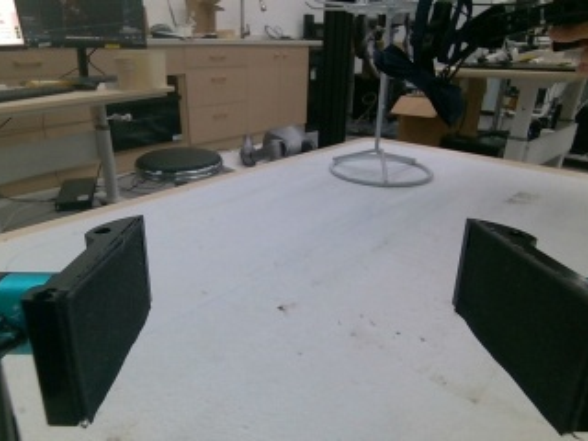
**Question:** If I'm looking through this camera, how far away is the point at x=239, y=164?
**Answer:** 276.9 centimeters

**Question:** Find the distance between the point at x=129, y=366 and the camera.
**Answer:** 21.3 centimeters

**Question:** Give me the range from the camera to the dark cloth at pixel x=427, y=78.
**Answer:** 46.0 centimeters

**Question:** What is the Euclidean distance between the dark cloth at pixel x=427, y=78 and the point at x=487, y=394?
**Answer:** 35.7 centimeters

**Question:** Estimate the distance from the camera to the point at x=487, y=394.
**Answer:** 20.8 centimeters

